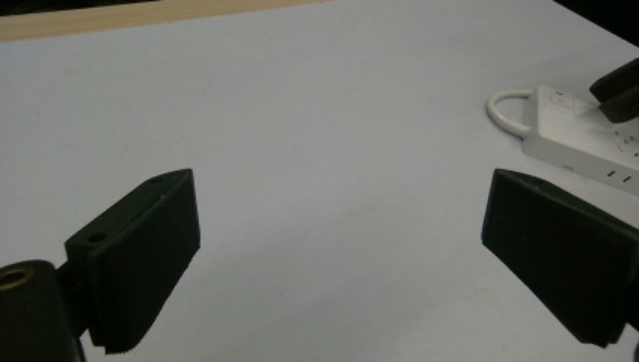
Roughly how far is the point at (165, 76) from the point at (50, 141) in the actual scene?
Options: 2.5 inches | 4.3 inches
4.3 inches
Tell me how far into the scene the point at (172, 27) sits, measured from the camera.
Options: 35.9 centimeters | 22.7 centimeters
35.9 centimeters
